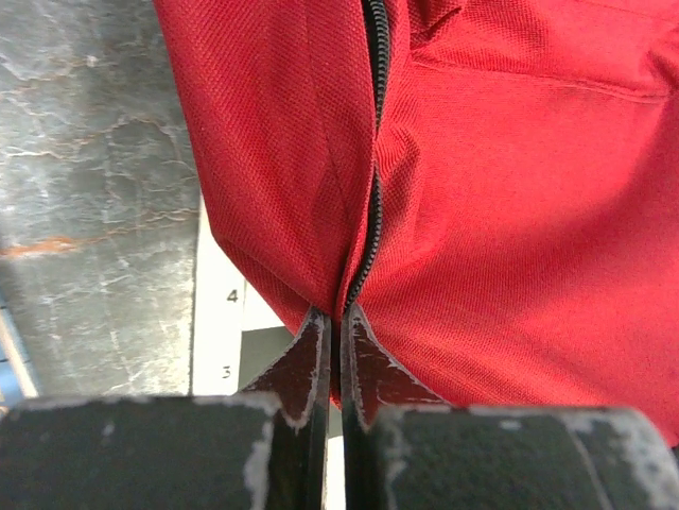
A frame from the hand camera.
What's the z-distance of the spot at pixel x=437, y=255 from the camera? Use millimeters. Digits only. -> 199
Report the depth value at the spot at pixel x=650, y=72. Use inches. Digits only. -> 10.2
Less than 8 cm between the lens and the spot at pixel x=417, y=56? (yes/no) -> No
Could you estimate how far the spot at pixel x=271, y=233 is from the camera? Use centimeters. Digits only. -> 13.4
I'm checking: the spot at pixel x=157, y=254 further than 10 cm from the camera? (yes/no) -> Yes
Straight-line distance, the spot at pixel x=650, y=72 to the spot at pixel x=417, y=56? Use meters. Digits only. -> 0.160
